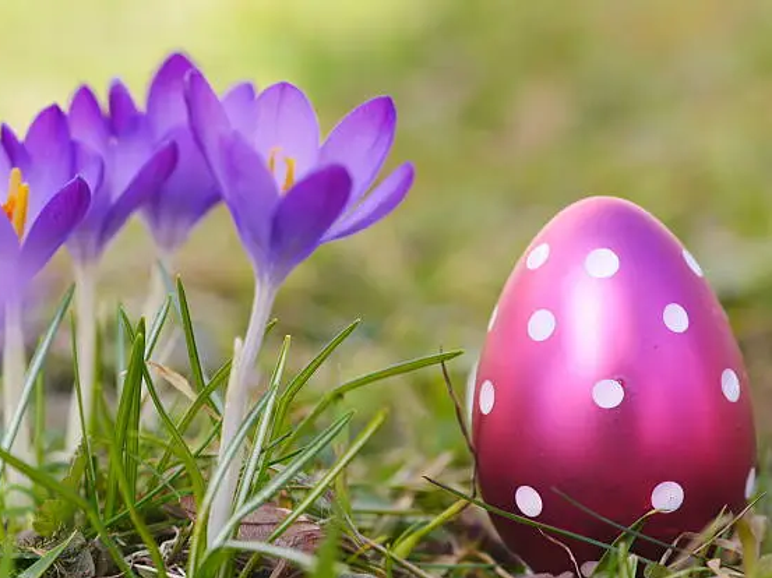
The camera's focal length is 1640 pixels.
[request] how far is it the yellow stamen at x=14, y=200 to the flower stem at x=232, y=426
Answer in inches. Round it.
[reply] 2
[request] Please report the distance between the lens and the crocus petal at x=249, y=194. Answer in inches. Round it.
[reply] 10
[request] Is the pink easter egg less than 7 inches away from where the picture was taken?
[reply] No
[request] i need the depth for the green grass blade at x=83, y=507
Answer in inches. Round it.
[reply] 10
[request] What is the distance between the camera and the flower stem at x=232, y=426? Answer in inches. Round it.
[reply] 10
[request] Tell me how far it is between the crocus petal at x=249, y=194 and the pink easter egg at x=609, y=390. Answer in inches. Round it.
[reply] 3
[request] Let me know the depth of the yellow stamen at x=14, y=200. Answer in inches. Round it.
[reply] 11
[request] Can you tell if the purple crocus flower at x=293, y=169 is more than 6 inches away from the camera?
[reply] Yes
